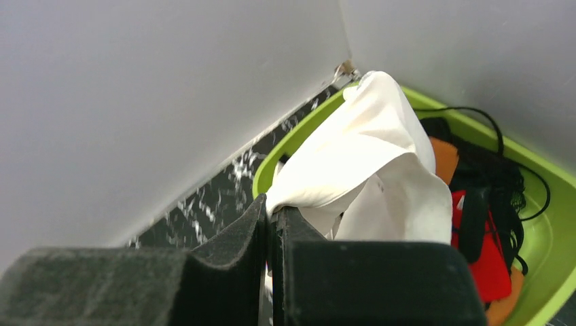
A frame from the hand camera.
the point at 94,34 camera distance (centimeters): 37.2
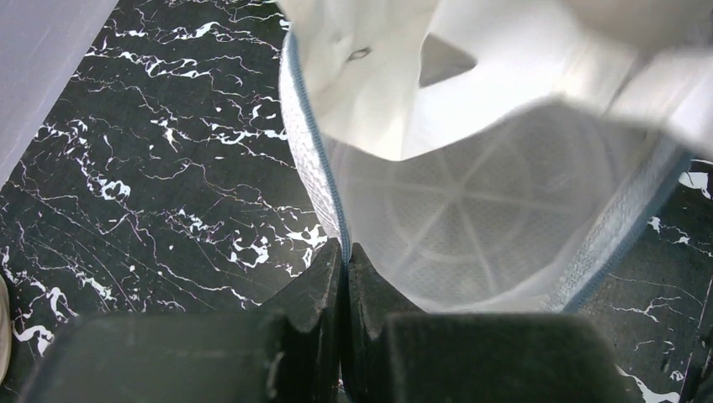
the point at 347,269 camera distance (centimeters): 10.9
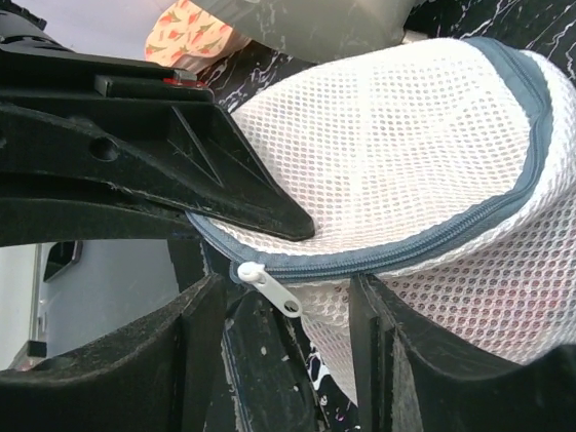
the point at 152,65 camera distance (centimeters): 19.8
